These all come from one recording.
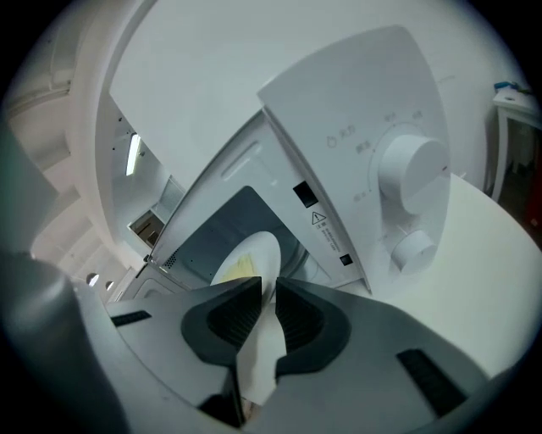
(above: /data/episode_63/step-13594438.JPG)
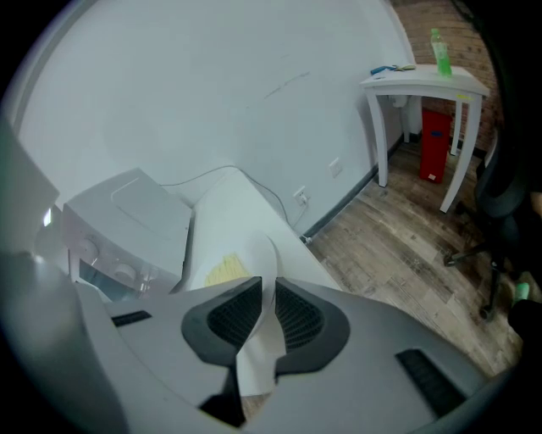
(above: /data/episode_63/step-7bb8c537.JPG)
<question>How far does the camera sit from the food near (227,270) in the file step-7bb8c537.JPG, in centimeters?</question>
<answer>15cm</answer>
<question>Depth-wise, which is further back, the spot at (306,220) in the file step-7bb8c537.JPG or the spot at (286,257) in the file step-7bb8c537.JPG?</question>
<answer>the spot at (306,220) in the file step-7bb8c537.JPG</answer>
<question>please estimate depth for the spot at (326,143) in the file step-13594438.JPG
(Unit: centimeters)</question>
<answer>5cm</answer>
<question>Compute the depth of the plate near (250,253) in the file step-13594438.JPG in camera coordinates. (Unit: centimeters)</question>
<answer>16cm</answer>
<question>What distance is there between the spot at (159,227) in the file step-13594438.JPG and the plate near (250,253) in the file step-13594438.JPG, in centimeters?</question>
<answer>497cm</answer>
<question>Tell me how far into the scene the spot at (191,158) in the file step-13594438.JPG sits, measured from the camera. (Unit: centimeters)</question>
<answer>50cm</answer>
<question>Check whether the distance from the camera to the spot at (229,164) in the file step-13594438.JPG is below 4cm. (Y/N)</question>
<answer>N</answer>
